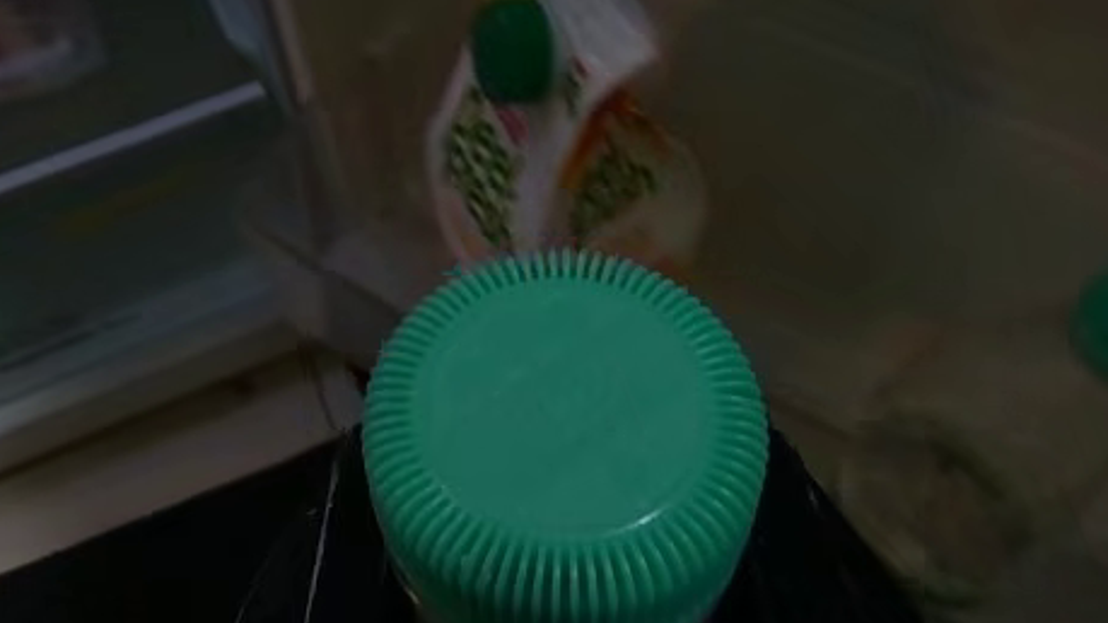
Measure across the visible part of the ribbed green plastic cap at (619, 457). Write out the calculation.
Actual size ~ 2.9 cm
Opposite edges: (368, 457), (766, 457)
Size in the image = 766 - 368 = 398 px
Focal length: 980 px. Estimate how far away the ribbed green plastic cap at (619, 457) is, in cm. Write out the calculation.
Depth = focal length * actual size / size in the image = 980 * 2.9 / 398 = 7.1 cm
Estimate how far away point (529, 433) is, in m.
0.070
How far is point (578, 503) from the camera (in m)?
0.066
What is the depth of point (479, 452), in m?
0.069
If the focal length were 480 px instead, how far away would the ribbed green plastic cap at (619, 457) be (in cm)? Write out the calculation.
Depth = focal length * actual size / size in the image = 480 * 2.9 / 398 = 3.5 cm
